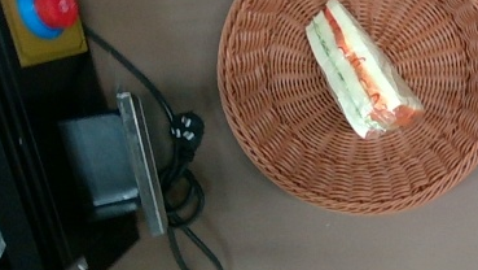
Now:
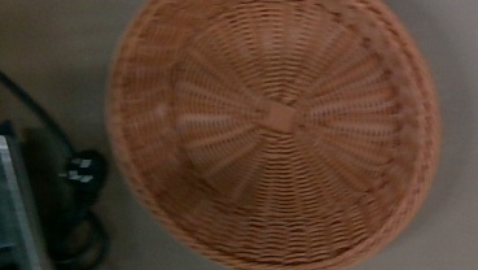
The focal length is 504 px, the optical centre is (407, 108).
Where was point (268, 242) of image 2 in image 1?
[355, 185]
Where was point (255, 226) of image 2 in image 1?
[342, 172]
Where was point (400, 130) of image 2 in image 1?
[470, 80]
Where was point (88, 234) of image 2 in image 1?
[185, 189]
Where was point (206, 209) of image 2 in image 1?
[298, 159]
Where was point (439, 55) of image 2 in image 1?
out of view
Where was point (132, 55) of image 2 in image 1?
[239, 19]
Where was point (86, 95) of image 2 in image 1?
[185, 62]
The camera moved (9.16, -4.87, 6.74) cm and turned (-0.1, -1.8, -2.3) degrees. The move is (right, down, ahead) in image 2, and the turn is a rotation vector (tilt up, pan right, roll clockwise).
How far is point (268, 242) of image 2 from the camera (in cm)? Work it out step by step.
Match in image 1: (355, 185)
Lens distortion: small
Without the rotation = (355, 185) rotated by (0.1, 1.8, 2.3) degrees = (368, 182)
Disparity in x = 368 - 268 = 100 px
Pixels from centre = 368 - 407 = -39 px
Depth = (focal length · move right - pixels from centre · move ahead) / disparity = (504 · 9.16 - (-39) · 6.74) / 100 = (4616.64 - (-262.86)) / 100 = 4879.5 / 100 = 48.8 cm
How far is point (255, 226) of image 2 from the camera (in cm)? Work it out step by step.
Match in image 1: (342, 172)
Lens distortion: small
Without the rotation = (342, 172) rotated by (0.1, 1.8, 2.3) degrees = (356, 169)
Disparity in x = 356 - 255 = 101 px
Pixels from centre = 356 - 407 = -51 px
Depth = (focal length · move right - pixels from centre · move ahead) / disparity = (504 · 9.16 - (-51) · 6.74) / 101 = (4616.64 - (-343.74)) / 101 = 4960.38 / 101 = 49.1 cm
